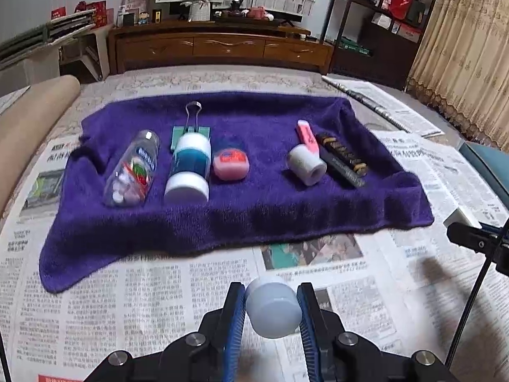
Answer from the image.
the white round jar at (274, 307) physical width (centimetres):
2
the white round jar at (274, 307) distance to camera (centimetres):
10
